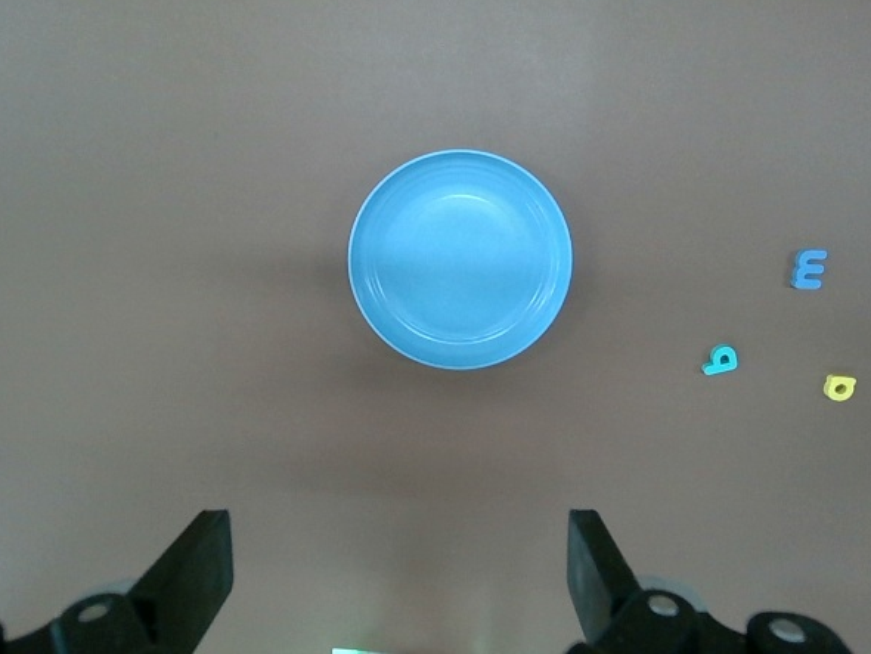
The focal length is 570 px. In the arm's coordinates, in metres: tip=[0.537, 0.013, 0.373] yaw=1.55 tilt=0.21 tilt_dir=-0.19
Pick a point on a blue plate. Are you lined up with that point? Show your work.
Blue plate: at (459, 254)
Where the gripper would land: (439, 256)
Error right in the image ≈ 0.019 m
Error up in the image ≈ 0.000 m
Image right, in the arm's axes = (cos(yaw), sin(yaw)) = (cos(1.55), sin(1.55)) = (0.021, 1.000)
Image up, in the arm's axes = (-sin(yaw), cos(yaw)) = (-1.000, 0.021)
Move = error right * image right + error up * image up = 0.019 * (0.021, 1.000) + 0.000 * (-1.000, 0.021) = (0.000, 0.019) m
Goal = tip + move = (0.537, 0.013) + (0.000, 0.019) = (0.537, 0.032) m
Distance to move = sqrt(0.000^2 + 0.019^2) = 0.019 m
Lined up (within 0.02 m)? 0.019 < 0.02, so yes
